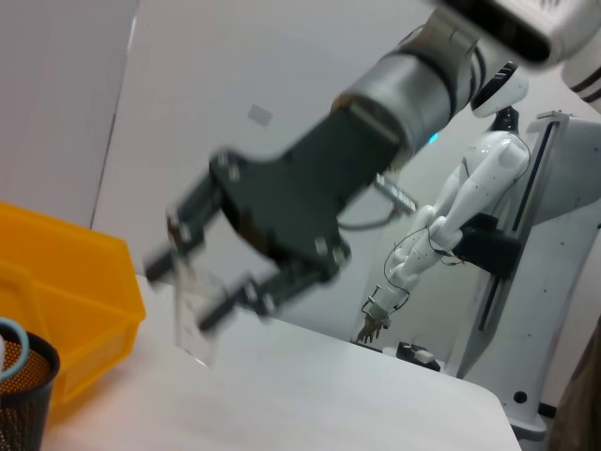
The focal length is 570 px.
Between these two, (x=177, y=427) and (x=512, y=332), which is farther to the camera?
(x=512, y=332)

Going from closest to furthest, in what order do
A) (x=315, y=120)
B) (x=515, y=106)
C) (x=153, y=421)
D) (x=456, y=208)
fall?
(x=153, y=421), (x=315, y=120), (x=456, y=208), (x=515, y=106)

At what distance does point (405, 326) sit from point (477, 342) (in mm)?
525

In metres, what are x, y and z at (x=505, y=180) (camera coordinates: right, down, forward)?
(0.666, -0.149, 1.816)

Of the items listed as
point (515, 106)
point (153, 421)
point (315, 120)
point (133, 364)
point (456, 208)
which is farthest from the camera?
point (515, 106)

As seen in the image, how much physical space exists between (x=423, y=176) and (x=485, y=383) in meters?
0.929

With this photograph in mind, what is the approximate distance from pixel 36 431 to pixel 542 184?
189.0cm

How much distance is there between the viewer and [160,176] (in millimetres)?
805

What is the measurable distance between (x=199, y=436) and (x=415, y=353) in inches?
69.03

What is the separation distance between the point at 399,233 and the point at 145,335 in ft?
6.352

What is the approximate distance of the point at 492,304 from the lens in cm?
197.9

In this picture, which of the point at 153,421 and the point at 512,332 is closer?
the point at 153,421

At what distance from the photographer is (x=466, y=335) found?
80.86 inches

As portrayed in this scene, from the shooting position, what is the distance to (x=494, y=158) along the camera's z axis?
1.810 m

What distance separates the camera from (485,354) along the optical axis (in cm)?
195.3

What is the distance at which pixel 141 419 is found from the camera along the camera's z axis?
1.524 feet

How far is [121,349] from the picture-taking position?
0.494 meters

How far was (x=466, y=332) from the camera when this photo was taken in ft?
6.773

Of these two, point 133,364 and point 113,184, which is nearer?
point 133,364

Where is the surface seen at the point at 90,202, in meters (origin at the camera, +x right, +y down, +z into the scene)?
(-0.287, -0.036, 0.811)

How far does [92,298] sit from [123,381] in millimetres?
79

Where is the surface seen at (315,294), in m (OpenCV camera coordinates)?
(0.030, 0.093, 0.799)

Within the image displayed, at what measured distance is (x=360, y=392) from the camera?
0.627 metres
